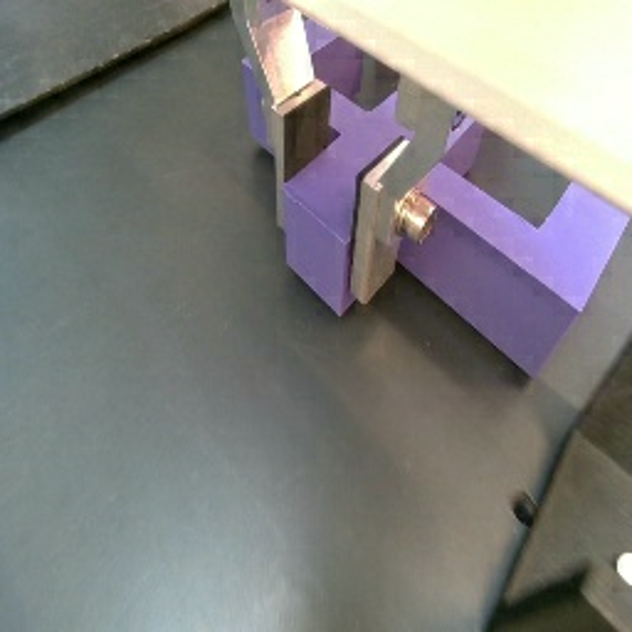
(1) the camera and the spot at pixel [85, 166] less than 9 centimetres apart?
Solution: no
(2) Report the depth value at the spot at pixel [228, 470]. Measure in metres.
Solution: 0.125 metres
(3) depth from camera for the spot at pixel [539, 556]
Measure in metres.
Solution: 0.107 metres
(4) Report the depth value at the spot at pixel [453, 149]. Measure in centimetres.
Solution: 16.8 centimetres
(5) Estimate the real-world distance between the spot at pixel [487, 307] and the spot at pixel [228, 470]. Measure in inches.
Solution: 4.2 inches
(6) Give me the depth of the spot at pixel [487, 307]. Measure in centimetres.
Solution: 14.8 centimetres
